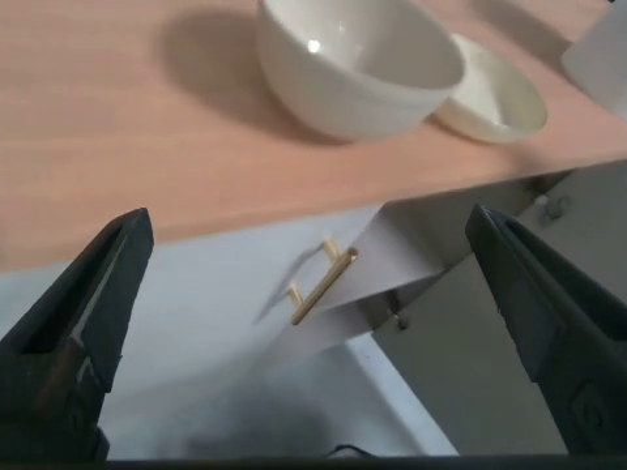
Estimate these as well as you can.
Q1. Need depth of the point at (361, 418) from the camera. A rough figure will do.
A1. 103 cm

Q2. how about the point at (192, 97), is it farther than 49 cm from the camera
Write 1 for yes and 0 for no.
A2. 0

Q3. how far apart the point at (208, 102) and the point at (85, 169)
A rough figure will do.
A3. 10 cm

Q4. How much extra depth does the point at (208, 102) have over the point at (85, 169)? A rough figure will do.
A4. 7 cm

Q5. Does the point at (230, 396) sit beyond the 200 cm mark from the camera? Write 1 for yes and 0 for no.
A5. 0

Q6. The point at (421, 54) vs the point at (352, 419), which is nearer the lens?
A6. The point at (421, 54)

